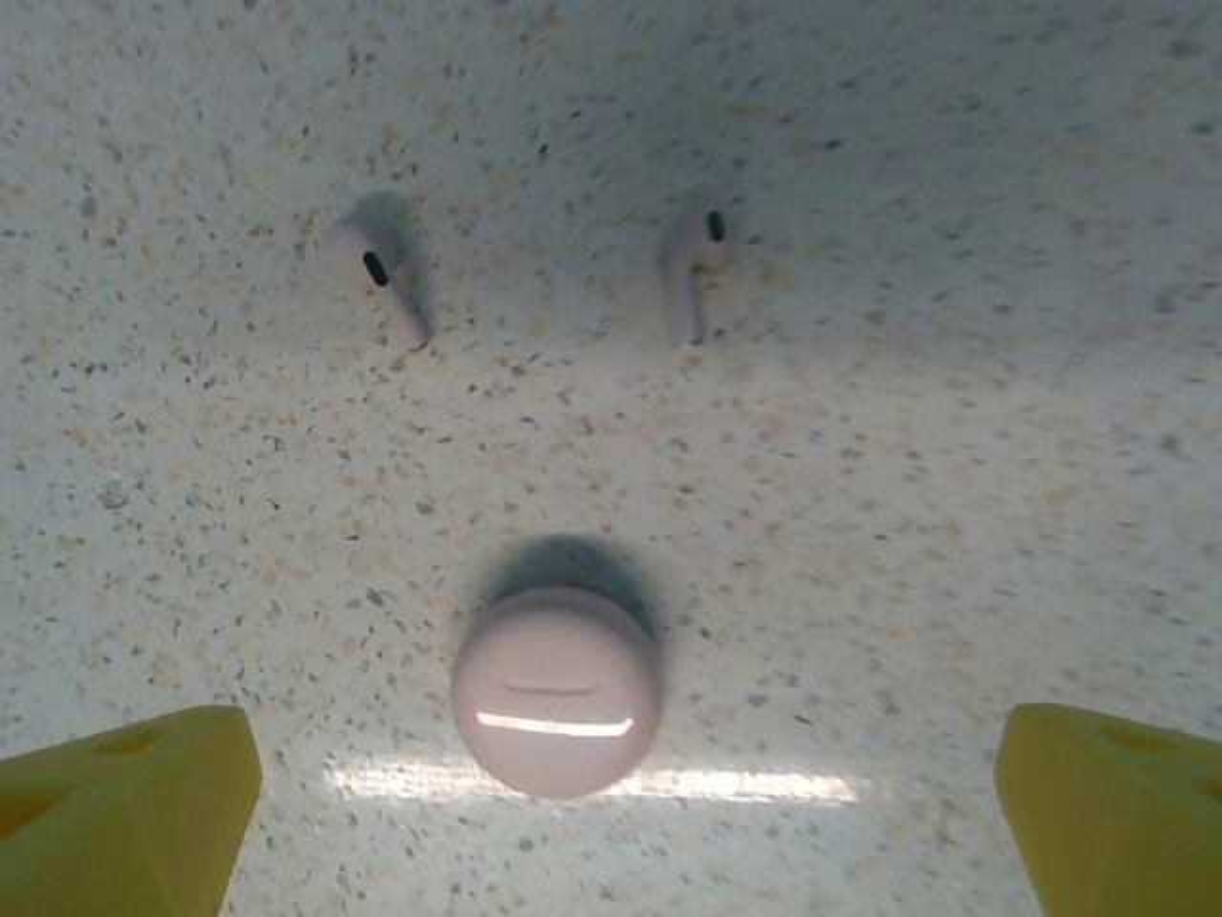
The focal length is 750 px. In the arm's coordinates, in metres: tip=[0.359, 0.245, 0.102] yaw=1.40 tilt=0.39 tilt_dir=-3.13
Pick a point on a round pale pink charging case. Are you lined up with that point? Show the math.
Round pale pink charging case: pixel (558, 679)
Where the gripper would land: (651, 583)
Offset right in the picture ≈ -0.020 m
Offset up in the picture ≈ -0.017 m
Picture right, in the arm's axes = (cos(yaw), sin(yaw)) = (cos(1.40), sin(1.40)) = (0.170, 0.985)
Picture up, in the arm's axes = (-sin(yaw), cos(yaw)) = (-0.985, 0.170)
Move = offset right · picture right + offset up · picture up = -0.020 · (0.170, 0.985) + (-0.017) · (-0.985, 0.170) = (0.013, -0.023) m
New position = tip + move = (0.359, 0.245) + (0.013, -0.023) = (0.372, 0.222) m
Length of the move = √(0.013² + (-0.023)²) = 0.026 m
Lined up (within 0.02 m)? 0.026 ≥ 0.02, so no
